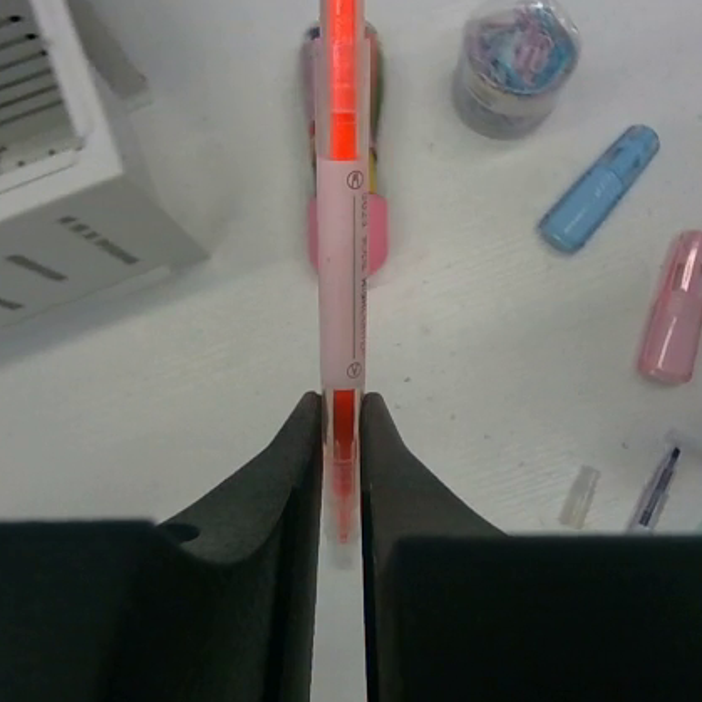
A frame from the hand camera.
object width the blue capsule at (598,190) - 2.5 cm
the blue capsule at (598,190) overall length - 8.8 cm
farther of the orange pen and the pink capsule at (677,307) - the pink capsule
